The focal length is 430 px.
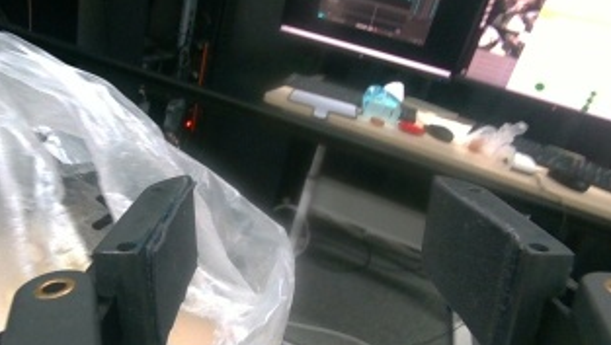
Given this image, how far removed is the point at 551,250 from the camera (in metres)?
0.07

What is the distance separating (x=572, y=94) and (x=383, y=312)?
959 millimetres

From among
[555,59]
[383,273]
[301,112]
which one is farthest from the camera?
[383,273]

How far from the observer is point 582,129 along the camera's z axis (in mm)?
1401

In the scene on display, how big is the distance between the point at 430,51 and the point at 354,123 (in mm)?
459

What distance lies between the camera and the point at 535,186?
1.05 meters

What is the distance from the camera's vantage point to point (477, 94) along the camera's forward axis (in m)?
1.43

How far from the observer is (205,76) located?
2004 mm

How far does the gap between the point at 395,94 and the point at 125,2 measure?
950mm

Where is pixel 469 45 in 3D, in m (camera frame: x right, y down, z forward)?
(0.511, -0.396, 1.386)

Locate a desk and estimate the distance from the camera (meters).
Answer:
[449,156], 1.100 meters

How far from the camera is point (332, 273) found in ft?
5.78

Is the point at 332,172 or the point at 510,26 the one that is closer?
the point at 510,26

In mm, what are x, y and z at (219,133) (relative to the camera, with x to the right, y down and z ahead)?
(-403, -181, 1969)

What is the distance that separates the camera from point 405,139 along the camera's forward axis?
114.5 cm

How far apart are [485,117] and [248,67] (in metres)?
1.04

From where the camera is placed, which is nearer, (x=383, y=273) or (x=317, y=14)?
(x=317, y=14)

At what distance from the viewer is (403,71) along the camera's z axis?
147.2cm
